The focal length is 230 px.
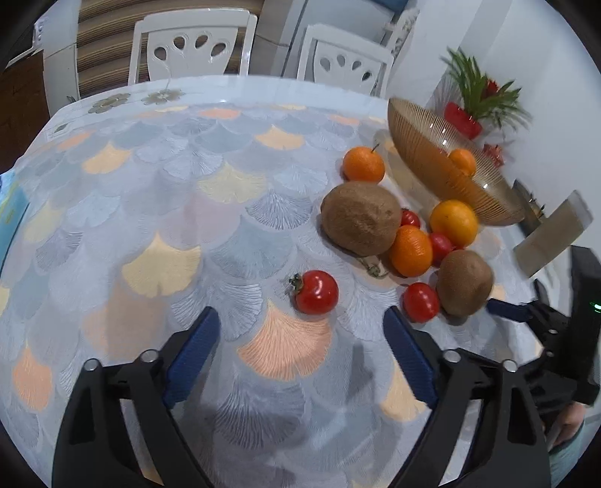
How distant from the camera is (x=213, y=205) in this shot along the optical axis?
0.166 meters

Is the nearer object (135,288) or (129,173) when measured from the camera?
(135,288)

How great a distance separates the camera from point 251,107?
273 millimetres

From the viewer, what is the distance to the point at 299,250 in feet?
0.543

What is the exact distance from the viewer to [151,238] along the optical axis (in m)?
0.136

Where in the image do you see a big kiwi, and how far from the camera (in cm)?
(361, 218), 15.0 cm

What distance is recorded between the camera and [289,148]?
0.232 m

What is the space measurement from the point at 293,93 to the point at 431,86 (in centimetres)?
58.2

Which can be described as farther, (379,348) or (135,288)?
(379,348)

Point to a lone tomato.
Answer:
(316, 292)

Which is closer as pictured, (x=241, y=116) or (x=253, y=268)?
(x=253, y=268)

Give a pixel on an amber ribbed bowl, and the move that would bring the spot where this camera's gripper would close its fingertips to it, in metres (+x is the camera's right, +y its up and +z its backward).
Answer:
(443,169), offset (0.147, 0.115, -0.065)

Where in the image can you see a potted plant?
[477, 98]

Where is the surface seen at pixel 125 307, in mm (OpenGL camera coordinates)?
(-105, -36, -107)

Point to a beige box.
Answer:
(552,237)

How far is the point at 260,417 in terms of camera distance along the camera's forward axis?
99mm

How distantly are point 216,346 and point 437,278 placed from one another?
0.635 feet

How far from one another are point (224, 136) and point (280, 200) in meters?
0.102

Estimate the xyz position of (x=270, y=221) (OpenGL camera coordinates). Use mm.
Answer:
(-23, 20, -173)

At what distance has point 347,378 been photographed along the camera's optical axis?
0.405 feet

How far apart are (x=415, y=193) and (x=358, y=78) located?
0.662 metres

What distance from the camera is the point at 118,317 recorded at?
10.2 cm
